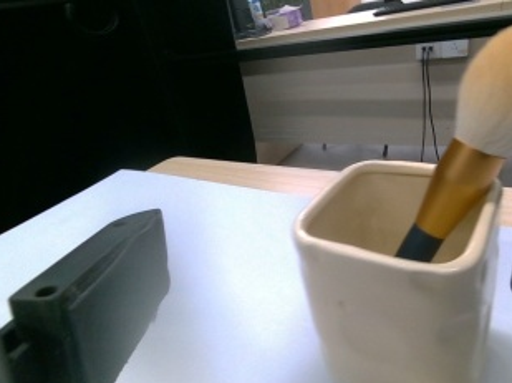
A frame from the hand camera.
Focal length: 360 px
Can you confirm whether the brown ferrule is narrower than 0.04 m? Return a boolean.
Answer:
true
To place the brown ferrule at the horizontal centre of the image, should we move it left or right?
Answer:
left
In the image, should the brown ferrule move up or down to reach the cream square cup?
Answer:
down
